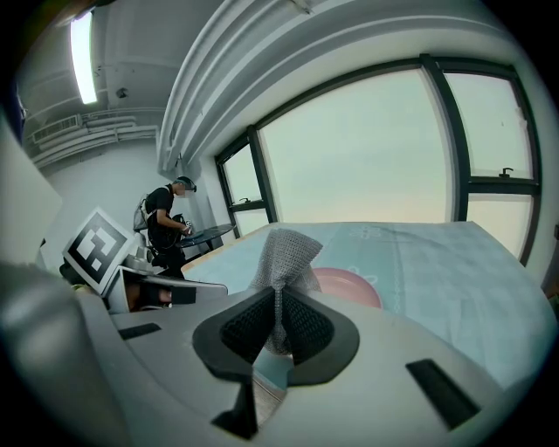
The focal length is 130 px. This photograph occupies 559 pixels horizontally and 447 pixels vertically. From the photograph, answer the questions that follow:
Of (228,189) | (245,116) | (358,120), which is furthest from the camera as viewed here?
(228,189)

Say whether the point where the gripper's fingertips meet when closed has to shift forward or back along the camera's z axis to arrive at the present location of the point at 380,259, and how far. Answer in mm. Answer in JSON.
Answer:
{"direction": "forward", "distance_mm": 249}

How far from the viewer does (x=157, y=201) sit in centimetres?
104.5

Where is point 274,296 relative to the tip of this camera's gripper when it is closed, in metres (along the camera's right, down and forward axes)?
(0.004, 0.006, -0.010)

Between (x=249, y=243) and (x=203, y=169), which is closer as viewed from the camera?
(x=249, y=243)

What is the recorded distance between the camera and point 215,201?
1931 millimetres

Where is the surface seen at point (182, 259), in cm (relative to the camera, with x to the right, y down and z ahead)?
(-118.9, 46.2, 139.5)

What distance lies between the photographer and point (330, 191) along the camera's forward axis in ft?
3.477

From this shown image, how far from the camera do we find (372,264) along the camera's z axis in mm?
348

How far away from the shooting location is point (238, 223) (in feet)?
7.030

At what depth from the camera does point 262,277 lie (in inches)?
4.39

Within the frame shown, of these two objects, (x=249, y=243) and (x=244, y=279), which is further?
(x=249, y=243)

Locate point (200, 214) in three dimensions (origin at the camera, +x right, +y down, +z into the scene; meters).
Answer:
(-1.457, -0.152, 2.237)

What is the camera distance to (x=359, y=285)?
0.273m

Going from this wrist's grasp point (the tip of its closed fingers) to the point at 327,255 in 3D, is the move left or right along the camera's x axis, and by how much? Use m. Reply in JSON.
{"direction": "right", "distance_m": 0.190}

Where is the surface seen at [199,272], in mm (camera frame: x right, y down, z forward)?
(-356, 226, 519)

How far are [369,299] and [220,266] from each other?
559 mm

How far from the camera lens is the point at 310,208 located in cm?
123.4

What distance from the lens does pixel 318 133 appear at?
37.43 inches

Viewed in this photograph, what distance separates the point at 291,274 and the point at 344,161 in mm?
1072

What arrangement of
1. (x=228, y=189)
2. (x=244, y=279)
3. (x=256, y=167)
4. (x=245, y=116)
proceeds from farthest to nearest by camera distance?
(x=228, y=189) → (x=256, y=167) → (x=245, y=116) → (x=244, y=279)

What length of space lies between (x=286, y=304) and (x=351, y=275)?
288mm

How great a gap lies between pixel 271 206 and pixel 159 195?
1.204 m

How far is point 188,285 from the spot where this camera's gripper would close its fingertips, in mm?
92

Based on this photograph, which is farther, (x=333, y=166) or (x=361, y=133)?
(x=333, y=166)

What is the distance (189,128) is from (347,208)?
192.7 cm

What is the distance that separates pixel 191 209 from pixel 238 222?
3.594 feet
